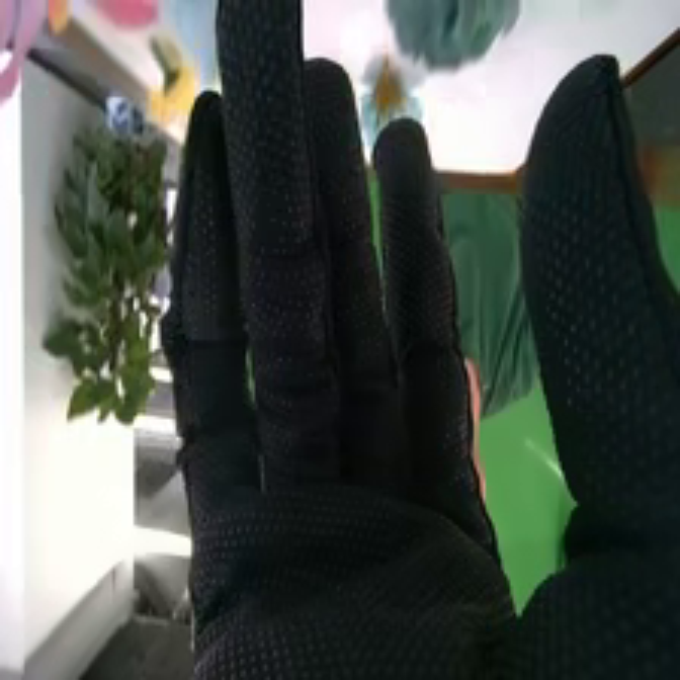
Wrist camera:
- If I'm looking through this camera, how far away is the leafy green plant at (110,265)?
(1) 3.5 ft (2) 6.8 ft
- 2
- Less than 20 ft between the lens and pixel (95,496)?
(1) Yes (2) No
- 1
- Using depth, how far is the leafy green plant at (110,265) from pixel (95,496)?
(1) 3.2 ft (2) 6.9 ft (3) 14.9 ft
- 1
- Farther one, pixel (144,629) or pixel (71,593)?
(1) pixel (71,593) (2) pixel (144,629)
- 2
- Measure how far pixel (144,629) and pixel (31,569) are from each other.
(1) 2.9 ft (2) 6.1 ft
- 1
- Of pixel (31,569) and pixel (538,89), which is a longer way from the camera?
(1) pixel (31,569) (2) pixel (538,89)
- 1
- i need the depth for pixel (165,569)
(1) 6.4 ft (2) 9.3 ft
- 2
